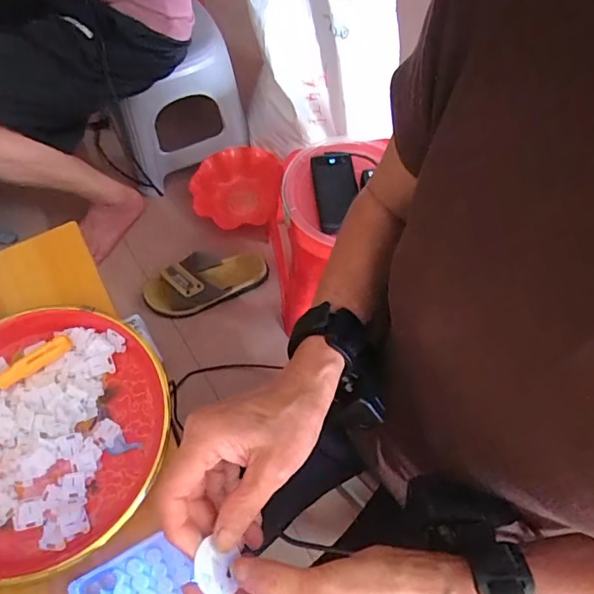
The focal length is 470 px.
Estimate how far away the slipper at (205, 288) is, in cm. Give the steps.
Opposite edges: (146, 305), (260, 255)
Real span across the view ~ 27.4 cm
Span in the image = sqrt((260 - 146)**2 + (305 - 255)**2) = 124 px
Depth = focal length * real span / span in the image = 470 * 27.4 / 124 = 103.9 cm
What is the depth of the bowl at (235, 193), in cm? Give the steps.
Opposite edges: (188, 186), (280, 186)
Real span across the view ~ 23.1 cm
Span in the image = 280 - 188 = 92 px
Depth = focal length * real span / span in the image = 470 * 23.1 / 92 = 118.0 cm
